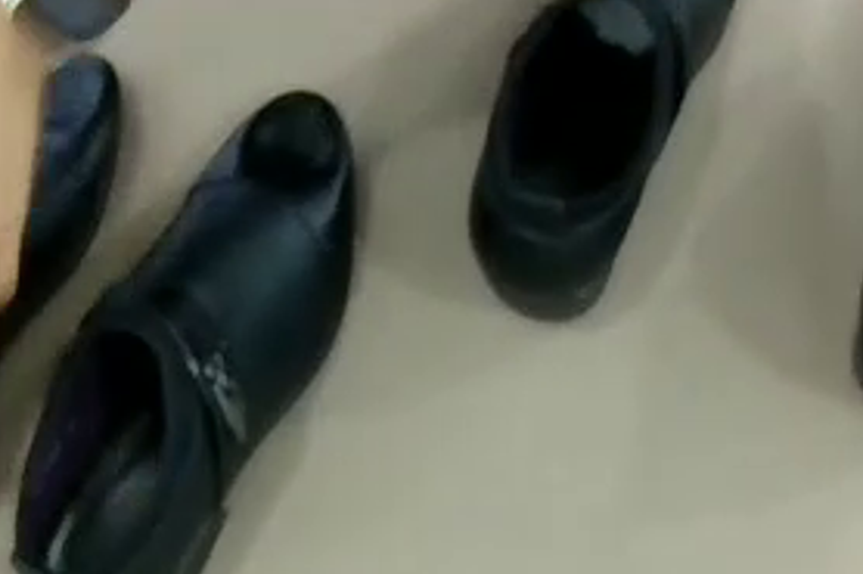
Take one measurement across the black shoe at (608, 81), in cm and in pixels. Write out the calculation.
True span ~ 7.3 cm
Edge pixels: (520, 41), (675, 112)
Span in pixels = sqrt((675 - 520)**2 + (112 - 41)**2) = 170 px
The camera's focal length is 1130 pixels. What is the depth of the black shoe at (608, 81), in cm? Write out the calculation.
Depth = focal length * true span / span in pixels = 1130 * 7.3 / 170 = 48.5 cm
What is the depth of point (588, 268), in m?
0.470
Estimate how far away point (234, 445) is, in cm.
47.7
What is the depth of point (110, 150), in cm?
56.2
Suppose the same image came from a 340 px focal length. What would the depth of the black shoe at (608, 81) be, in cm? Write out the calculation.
Depth = focal length * true span / span in pixels = 340 * 7.3 / 170 = 14.6 cm
